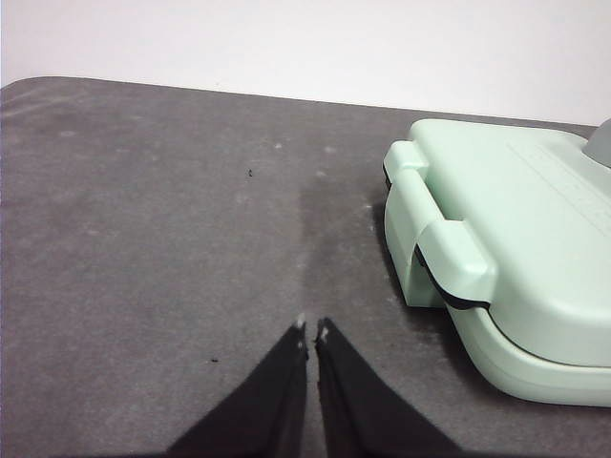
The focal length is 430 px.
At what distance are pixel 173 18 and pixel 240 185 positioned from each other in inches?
13.50

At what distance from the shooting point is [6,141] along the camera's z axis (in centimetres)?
45.2

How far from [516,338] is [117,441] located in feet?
0.65

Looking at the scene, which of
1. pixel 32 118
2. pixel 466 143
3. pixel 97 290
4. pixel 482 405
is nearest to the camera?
pixel 482 405

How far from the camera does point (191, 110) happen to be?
23.46 inches

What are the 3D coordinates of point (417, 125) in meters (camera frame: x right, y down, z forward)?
(0.091, -0.090, 0.377)

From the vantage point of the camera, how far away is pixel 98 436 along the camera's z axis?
8.21 inches

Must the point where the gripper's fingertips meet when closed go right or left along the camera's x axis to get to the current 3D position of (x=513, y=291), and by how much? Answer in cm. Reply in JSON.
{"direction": "right", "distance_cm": 9.6}

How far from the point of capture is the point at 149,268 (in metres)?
0.31

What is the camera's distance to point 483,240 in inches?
9.43

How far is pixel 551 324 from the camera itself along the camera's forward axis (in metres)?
0.20

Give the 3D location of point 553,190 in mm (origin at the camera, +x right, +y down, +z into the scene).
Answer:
(159, -26, 289)

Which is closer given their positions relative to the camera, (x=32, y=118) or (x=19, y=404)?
(x=19, y=404)

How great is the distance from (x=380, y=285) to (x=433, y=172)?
93mm

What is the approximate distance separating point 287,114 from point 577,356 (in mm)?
506

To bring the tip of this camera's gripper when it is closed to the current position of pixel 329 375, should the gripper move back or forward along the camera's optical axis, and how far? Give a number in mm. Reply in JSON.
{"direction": "back", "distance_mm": 29}

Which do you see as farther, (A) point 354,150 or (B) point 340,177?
(A) point 354,150

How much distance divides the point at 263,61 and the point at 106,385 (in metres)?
0.55

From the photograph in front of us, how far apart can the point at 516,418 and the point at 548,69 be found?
25.01 inches

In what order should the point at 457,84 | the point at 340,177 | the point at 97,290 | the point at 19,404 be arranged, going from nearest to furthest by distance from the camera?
the point at 19,404 → the point at 97,290 → the point at 340,177 → the point at 457,84

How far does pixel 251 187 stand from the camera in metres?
0.43

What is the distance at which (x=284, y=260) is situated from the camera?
336 millimetres

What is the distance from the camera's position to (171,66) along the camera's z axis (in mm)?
654

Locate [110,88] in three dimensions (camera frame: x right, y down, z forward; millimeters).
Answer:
(-295, -206, 635)

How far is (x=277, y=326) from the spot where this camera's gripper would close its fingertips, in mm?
161

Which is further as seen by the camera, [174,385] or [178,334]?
[178,334]

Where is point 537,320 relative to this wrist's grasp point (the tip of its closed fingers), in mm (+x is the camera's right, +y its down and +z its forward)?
(103, 12, 78)
